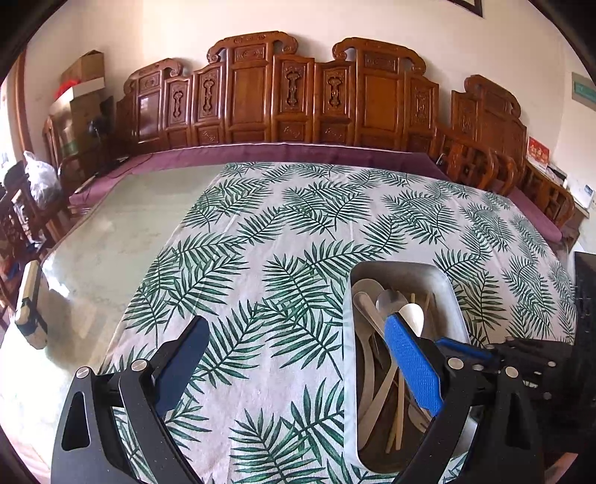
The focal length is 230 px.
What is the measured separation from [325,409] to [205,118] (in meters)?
1.383

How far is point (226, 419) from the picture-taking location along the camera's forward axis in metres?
0.162

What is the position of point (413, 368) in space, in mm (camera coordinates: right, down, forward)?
(49, 48, 79)

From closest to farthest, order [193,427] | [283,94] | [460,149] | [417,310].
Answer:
[193,427]
[417,310]
[460,149]
[283,94]

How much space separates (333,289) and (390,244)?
0.435 ft

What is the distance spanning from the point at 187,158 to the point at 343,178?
0.843 m

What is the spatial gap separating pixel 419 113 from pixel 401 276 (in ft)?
3.841

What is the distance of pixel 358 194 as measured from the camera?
1.476 feet

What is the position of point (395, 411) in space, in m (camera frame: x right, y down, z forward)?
(0.090, 0.146, 0.162)

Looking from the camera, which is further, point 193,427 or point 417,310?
point 417,310

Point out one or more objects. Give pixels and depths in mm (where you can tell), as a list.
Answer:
- metal tray [394,266]: 239 mm
- glass-topped table [105,253]
- cloth [298,231]: 361 mm

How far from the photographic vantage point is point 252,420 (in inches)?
6.42

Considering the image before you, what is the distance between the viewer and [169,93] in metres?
0.980

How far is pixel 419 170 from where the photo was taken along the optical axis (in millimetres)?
867

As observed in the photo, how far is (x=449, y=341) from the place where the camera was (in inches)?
5.54

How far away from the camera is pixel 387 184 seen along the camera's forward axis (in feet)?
1.620

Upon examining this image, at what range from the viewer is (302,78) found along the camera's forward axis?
92.8cm

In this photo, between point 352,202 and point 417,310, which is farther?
point 352,202
